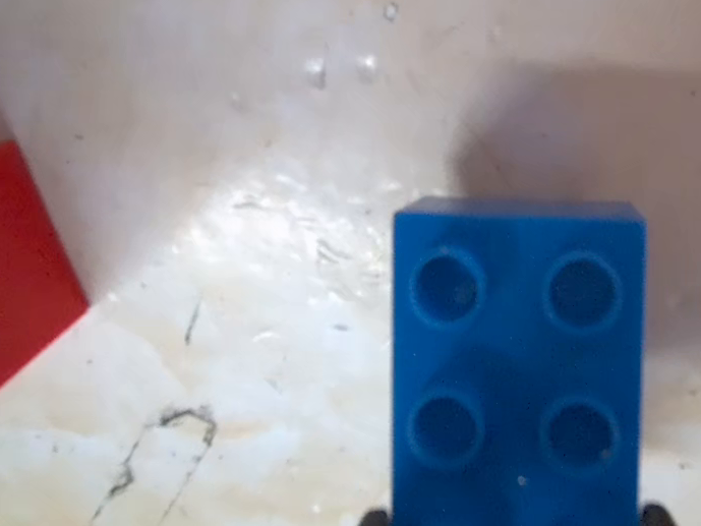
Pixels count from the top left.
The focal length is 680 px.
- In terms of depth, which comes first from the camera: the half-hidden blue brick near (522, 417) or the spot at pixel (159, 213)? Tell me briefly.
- The half-hidden blue brick near (522, 417), by the look of it.
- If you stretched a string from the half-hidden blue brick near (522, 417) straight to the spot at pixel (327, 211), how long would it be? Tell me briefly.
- 1.9 in or so.
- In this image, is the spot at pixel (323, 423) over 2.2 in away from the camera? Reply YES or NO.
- YES.
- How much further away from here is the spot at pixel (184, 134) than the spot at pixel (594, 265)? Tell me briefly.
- by 1.6 in
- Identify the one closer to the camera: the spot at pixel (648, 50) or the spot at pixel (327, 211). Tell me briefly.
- The nearer one is the spot at pixel (648, 50).
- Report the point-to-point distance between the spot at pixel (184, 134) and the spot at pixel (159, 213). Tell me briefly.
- ~0.6 in
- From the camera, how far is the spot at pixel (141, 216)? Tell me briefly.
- 5.0 in.
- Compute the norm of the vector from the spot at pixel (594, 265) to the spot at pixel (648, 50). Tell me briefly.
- Just about 1.4 in.
